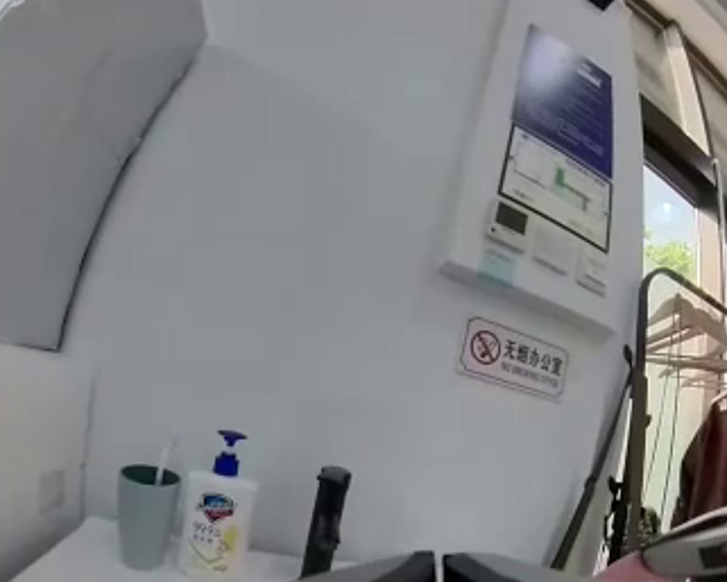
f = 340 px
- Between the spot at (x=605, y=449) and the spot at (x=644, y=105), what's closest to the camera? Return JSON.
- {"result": "spot at (x=605, y=449)"}
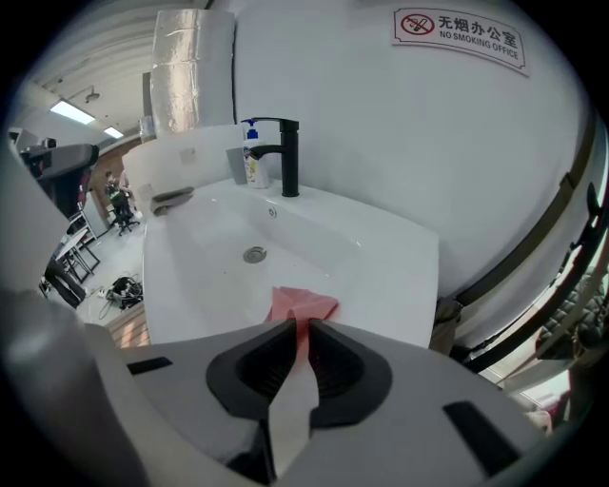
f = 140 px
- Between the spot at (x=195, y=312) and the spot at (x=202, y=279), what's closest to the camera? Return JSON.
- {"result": "spot at (x=195, y=312)"}
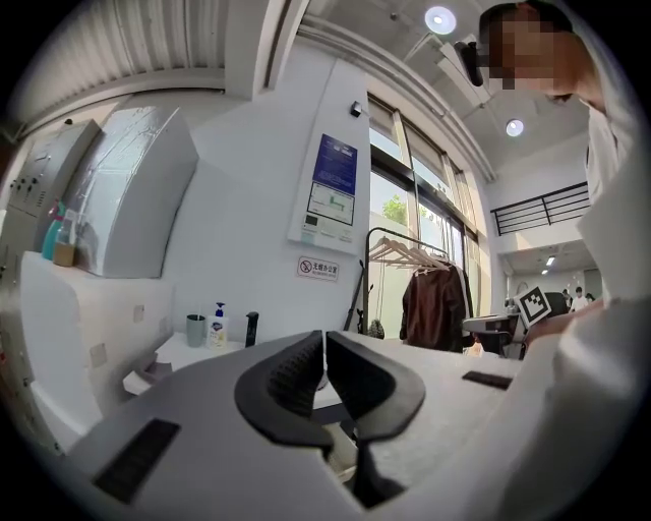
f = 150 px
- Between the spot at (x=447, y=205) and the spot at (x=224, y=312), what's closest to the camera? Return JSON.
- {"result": "spot at (x=224, y=312)"}
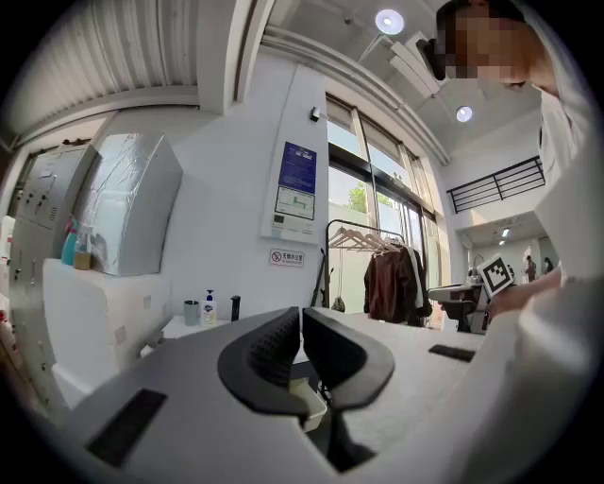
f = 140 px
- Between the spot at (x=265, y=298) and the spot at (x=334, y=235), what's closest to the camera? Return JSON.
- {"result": "spot at (x=265, y=298)"}
